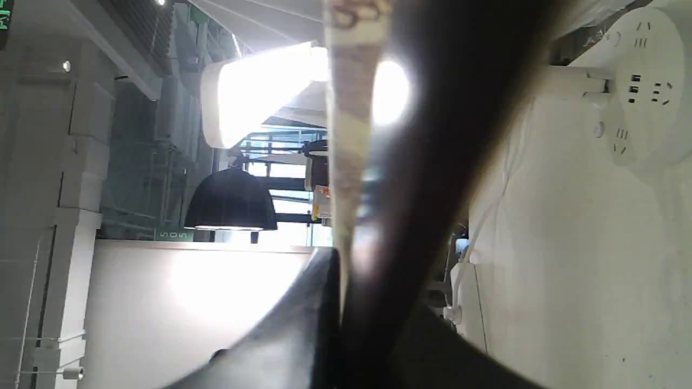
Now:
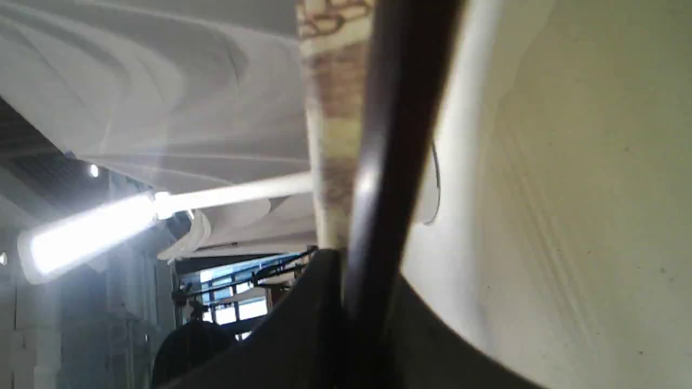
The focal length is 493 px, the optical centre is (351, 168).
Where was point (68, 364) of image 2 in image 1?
[112, 177]
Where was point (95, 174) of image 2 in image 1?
[162, 3]
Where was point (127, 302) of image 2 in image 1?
[172, 135]
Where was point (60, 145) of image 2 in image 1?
out of view
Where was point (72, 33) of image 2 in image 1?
out of view
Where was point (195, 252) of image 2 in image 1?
hidden
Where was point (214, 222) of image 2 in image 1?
hidden
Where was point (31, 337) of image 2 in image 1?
[82, 145]
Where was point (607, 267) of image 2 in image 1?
out of view
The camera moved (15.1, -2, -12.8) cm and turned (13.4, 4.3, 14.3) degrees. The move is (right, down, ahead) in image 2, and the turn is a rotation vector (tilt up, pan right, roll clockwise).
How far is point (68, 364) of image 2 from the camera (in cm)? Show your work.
Match in image 1: (112, 177)
Lens distortion: small
Without the rotation = (112, 177) rotated by (-13.4, -4.3, -14.3) degrees = (77, 367)
Shift in x = 77 - 68 = 9 px, too small to triangulate
Depth: about 442.9 cm
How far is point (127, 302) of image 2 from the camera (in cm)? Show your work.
Match in image 1: (172, 135)
Lens distortion: small
Without the rotation = (172, 135) rotated by (-13.4, -4.3, -14.3) degrees = (136, 304)
Shift in x = 136 - 127 = 9 px, too small to triangulate
Depth: about 558.4 cm
